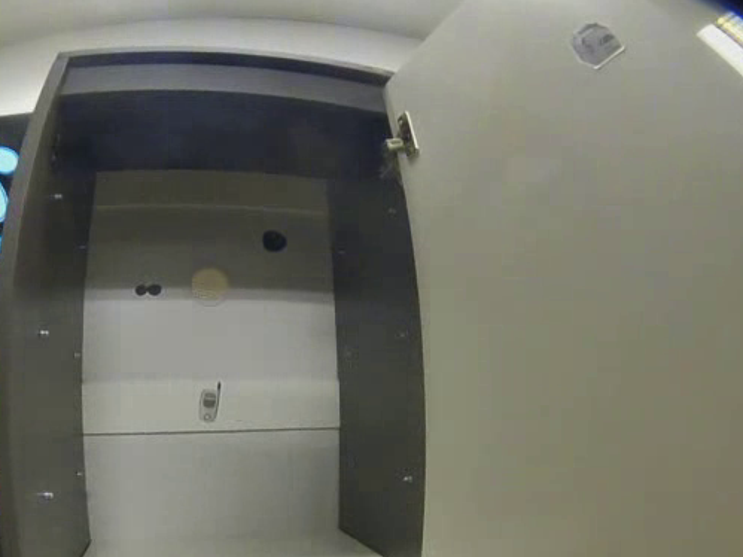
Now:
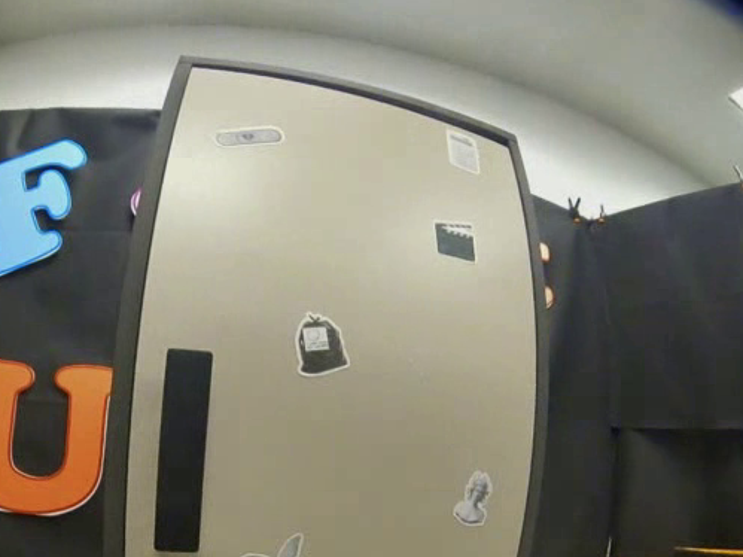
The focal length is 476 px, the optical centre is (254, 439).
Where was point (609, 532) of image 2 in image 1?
hidden
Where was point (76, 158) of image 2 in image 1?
[10, 163]
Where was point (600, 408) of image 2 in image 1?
hidden
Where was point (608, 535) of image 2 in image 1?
hidden
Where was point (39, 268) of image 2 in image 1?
out of view
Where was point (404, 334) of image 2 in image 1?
moved
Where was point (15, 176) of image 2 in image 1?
out of view
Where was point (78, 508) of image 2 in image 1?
hidden
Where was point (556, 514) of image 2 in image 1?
hidden
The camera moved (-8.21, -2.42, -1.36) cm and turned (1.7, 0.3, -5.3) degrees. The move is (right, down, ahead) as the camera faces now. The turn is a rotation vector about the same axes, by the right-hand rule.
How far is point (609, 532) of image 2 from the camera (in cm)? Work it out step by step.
In image 1: hidden, so can't triangulate
Estimated depth ~ 82.2 cm
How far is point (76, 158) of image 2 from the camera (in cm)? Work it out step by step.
In image 1: (10, 163)
Lens distortion: too large to triangulate
Estimated depth ~ 75.8 cm
